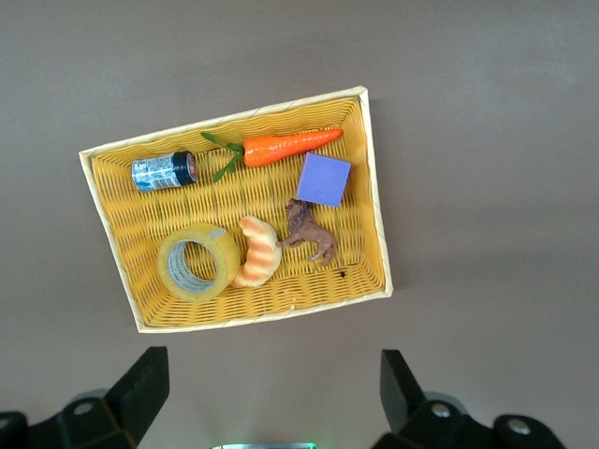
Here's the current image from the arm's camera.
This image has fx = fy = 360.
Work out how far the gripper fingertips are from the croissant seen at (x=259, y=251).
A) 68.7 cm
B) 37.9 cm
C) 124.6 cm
B)
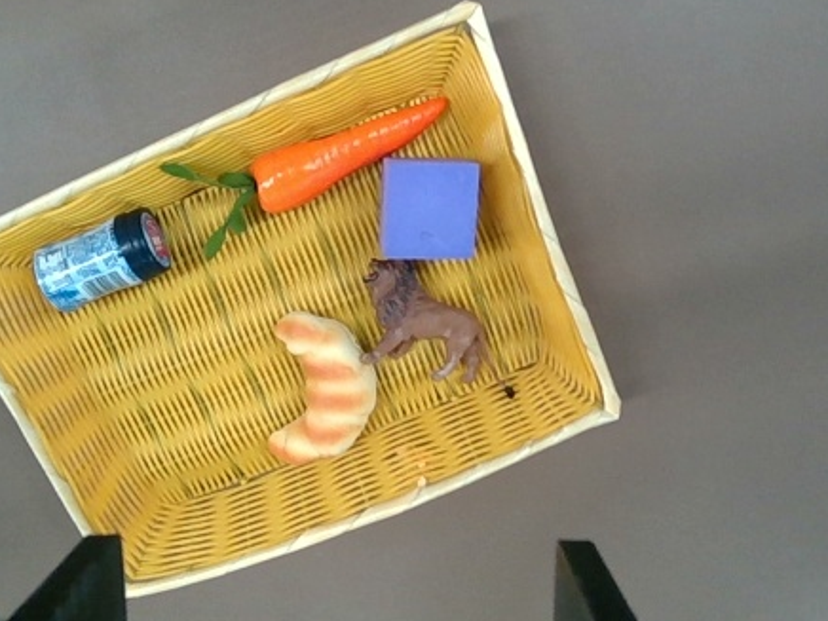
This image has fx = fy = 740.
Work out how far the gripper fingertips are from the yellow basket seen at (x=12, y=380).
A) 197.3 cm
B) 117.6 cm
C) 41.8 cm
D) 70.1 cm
C)
